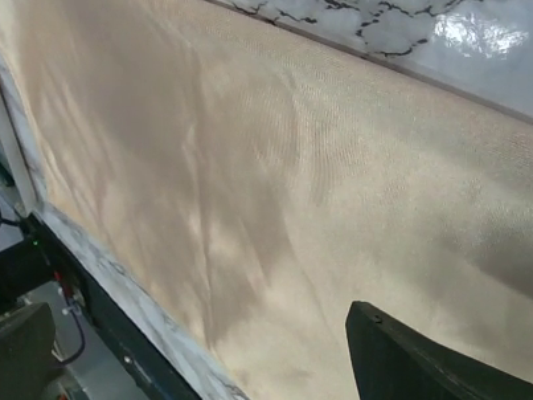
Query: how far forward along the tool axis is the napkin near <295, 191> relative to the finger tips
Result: 6.7 cm
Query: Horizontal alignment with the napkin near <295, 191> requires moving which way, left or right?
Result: Right
